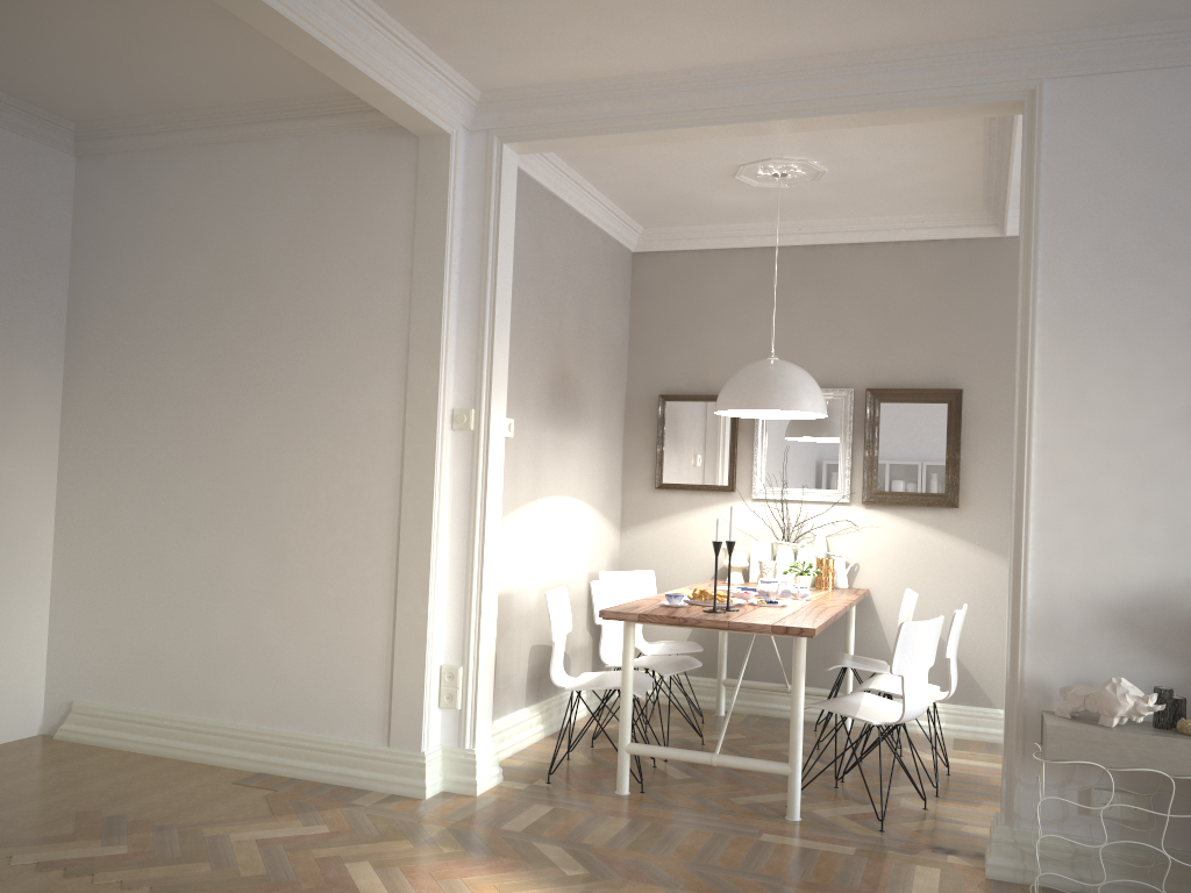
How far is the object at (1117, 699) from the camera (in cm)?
315.0
